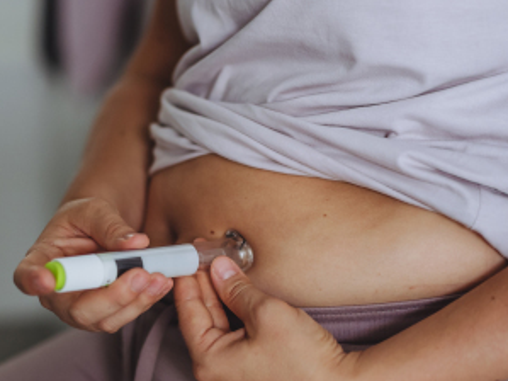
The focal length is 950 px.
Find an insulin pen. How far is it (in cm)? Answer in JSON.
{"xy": [146, 261], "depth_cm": 71.5}
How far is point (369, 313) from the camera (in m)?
0.743
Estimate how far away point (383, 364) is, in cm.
68.7
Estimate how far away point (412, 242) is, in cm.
73.6
